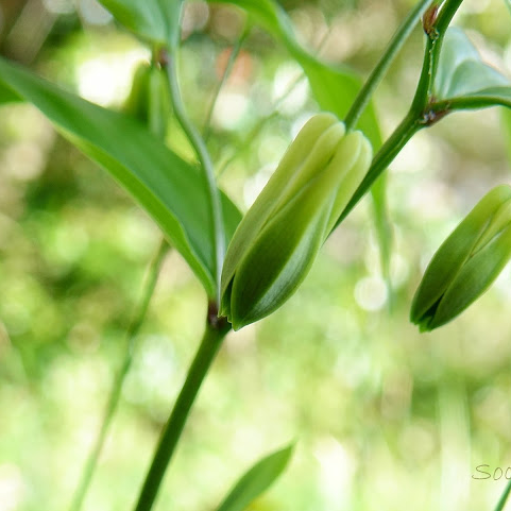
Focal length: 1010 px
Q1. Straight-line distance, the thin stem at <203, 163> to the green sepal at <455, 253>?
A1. My estimate is 3.3 cm.

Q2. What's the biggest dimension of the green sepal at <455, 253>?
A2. About 2.1 cm.

